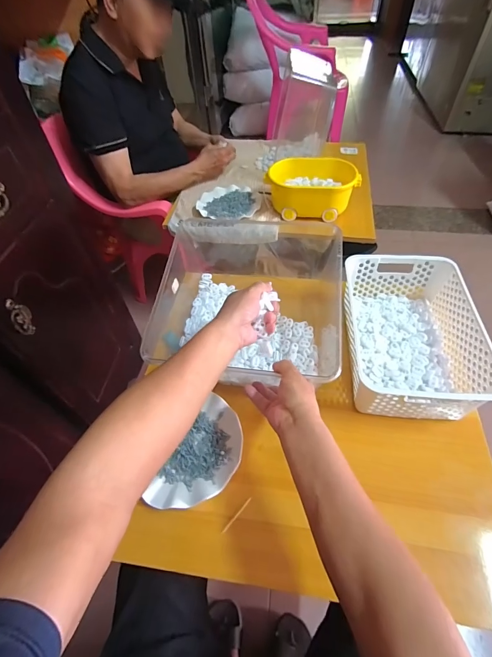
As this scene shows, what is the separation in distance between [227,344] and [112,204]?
0.819 metres

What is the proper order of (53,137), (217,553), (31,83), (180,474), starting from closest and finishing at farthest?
(217,553) < (180,474) < (53,137) < (31,83)

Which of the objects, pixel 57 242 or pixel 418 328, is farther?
pixel 57 242

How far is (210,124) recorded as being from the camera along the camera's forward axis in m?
2.330

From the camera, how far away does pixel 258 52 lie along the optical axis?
7.223 ft

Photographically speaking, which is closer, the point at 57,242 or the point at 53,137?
the point at 57,242

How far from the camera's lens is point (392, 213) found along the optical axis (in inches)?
69.19

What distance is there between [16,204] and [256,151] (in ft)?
2.817

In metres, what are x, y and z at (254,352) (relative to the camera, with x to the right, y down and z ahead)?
(0.017, 0.045, 0.617)

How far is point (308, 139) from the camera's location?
3.718 feet

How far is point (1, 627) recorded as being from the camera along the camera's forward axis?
7.10 inches

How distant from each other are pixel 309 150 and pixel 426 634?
1.203 metres

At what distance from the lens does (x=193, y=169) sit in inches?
39.90

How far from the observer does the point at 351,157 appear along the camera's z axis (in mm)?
1173

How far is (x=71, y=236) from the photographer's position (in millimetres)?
774

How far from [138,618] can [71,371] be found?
1.796ft

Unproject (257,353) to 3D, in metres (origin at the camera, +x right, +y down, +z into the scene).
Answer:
(0.022, 0.048, 0.616)

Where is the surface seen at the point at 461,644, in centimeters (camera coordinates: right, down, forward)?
(16.2, 23.7, 24.2)

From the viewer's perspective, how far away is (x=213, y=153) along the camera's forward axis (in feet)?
3.273

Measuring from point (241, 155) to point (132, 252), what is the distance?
1.791 feet

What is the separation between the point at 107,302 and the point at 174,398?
0.711 m

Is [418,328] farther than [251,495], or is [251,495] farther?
[418,328]

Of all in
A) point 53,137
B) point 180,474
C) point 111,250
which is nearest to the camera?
point 180,474
